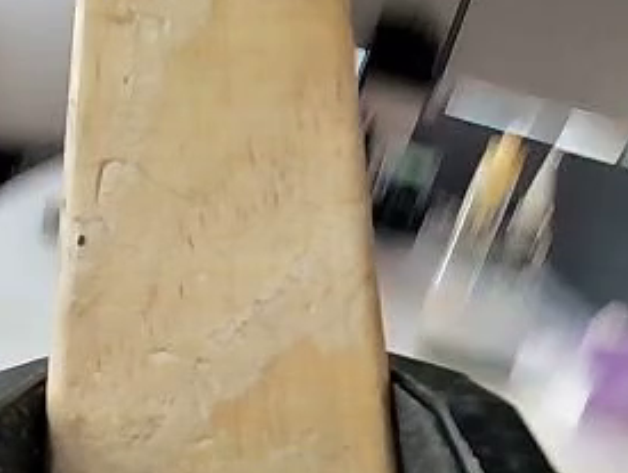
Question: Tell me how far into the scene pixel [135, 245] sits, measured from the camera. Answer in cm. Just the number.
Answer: 8.4

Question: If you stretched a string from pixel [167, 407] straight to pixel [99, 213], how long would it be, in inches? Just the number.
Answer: 1.0

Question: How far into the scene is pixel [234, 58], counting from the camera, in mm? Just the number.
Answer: 95

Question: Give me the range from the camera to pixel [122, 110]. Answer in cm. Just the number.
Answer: 9.1

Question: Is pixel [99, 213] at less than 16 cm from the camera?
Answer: Yes

